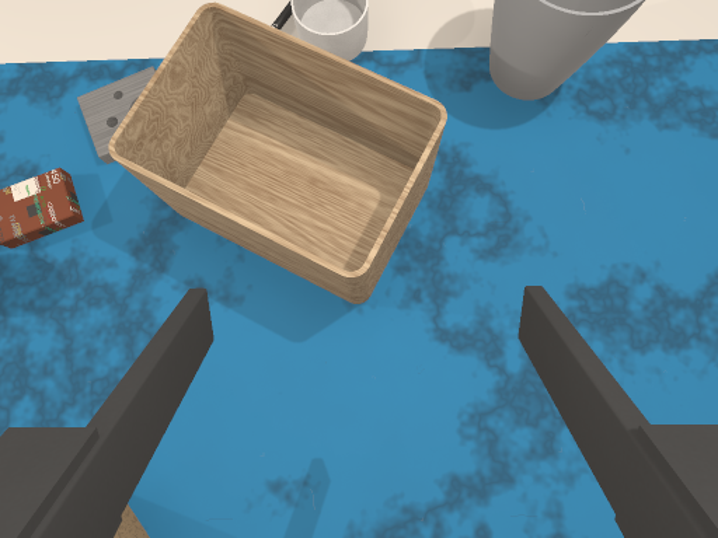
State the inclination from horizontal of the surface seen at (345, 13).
Approx. 0°.
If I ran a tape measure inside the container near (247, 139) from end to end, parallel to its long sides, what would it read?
Approx. 15.4cm.
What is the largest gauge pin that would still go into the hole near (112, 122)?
Approx. 0.9cm.
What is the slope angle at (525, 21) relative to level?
Approx. 84°.
